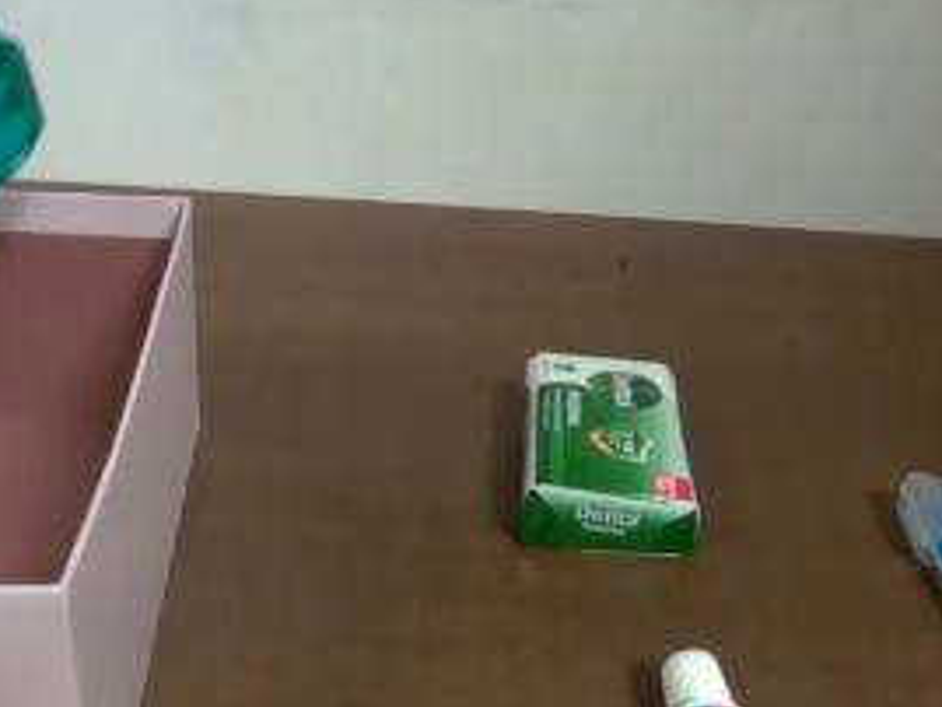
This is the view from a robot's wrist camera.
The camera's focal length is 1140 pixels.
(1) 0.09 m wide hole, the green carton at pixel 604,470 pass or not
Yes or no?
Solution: yes
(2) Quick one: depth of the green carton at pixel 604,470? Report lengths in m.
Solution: 0.373
